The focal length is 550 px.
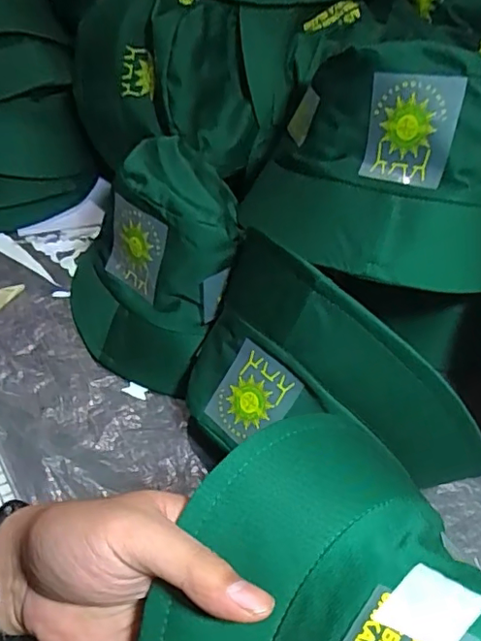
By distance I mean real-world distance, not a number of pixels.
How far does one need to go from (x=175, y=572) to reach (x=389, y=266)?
297mm

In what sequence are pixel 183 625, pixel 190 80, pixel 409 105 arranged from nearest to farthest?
pixel 183 625 → pixel 409 105 → pixel 190 80

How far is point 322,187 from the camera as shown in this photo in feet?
1.497

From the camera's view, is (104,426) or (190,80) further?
(190,80)

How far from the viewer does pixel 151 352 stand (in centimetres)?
46.5

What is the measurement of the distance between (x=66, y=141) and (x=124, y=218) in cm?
21.0

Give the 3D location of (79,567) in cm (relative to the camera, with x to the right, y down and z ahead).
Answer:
(-6.0, 9.2, 18.6)

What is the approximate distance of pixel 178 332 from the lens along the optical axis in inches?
17.94

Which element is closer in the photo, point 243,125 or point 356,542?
point 356,542

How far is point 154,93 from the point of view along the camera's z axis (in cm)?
54.0

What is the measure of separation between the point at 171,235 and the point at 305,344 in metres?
0.136

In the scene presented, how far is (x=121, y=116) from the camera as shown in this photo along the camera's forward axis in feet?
1.922

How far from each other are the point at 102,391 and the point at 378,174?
0.274m

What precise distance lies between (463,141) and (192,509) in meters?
0.324

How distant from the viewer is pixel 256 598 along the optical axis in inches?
6.95

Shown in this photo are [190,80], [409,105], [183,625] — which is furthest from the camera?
[190,80]

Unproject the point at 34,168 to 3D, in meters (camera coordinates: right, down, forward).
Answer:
(-0.206, -0.137, 0.592)

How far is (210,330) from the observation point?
1.444 ft

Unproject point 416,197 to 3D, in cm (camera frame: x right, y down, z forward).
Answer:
(12.3, -7.7, 42.4)

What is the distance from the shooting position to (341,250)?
423mm

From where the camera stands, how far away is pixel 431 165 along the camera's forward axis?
0.422m

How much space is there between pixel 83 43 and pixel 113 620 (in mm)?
560

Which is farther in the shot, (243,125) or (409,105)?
(243,125)
